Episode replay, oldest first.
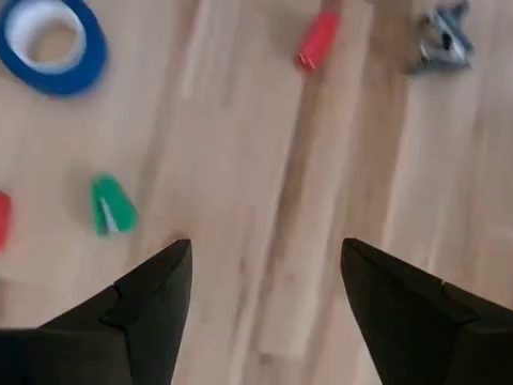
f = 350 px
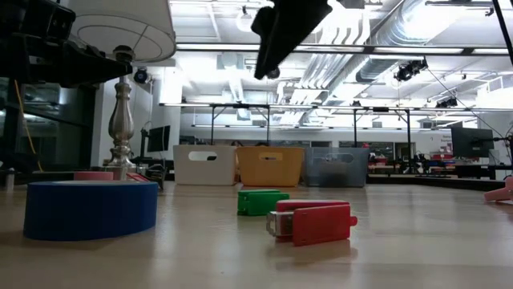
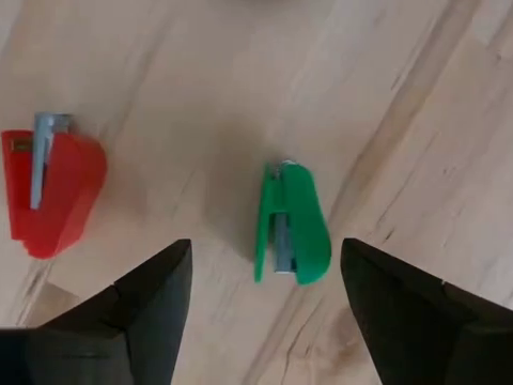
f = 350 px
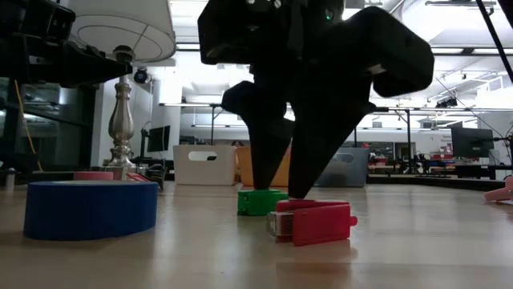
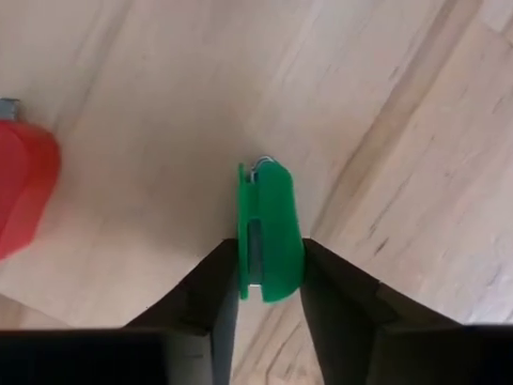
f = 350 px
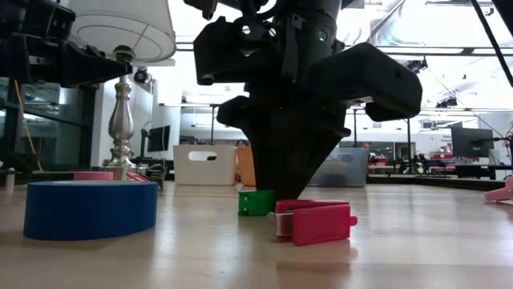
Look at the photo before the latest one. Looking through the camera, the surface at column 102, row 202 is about 0.11 meters away.
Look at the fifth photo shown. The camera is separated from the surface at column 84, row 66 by 0.10 meters.
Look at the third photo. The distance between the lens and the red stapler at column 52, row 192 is 0.11 meters.
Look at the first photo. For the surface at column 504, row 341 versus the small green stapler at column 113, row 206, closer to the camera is the surface at column 504, row 341.
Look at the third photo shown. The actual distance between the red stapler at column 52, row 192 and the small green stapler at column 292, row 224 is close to 0.08 meters.
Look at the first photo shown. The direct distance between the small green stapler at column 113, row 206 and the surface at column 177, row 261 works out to 0.15 meters.
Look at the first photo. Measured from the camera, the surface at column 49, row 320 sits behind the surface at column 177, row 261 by 0.14 meters.
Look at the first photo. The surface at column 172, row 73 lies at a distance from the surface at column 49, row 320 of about 0.19 meters.
